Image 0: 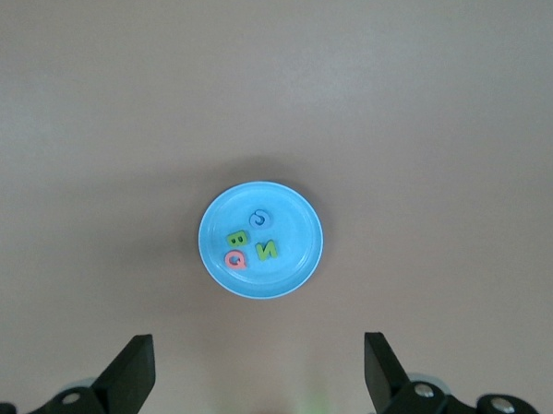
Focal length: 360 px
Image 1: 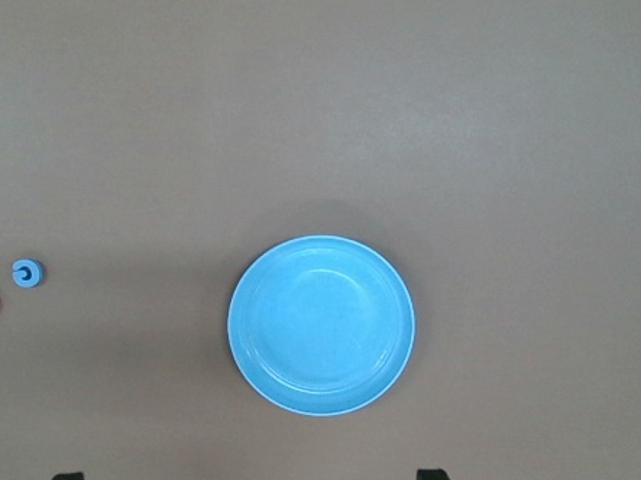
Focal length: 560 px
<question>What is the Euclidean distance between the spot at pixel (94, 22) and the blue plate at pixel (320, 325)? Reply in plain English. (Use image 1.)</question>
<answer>Approximately 398 millimetres.</answer>
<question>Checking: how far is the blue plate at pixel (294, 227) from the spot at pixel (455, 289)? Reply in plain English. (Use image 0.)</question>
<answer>Looks like 306 millimetres.</answer>
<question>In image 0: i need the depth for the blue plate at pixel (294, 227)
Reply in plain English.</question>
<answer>That's 583 millimetres.</answer>
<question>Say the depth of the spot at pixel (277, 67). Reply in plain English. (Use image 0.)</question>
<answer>Estimated at 528 millimetres.</answer>
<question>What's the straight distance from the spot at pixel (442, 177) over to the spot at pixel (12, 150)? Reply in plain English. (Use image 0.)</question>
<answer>About 679 millimetres.</answer>
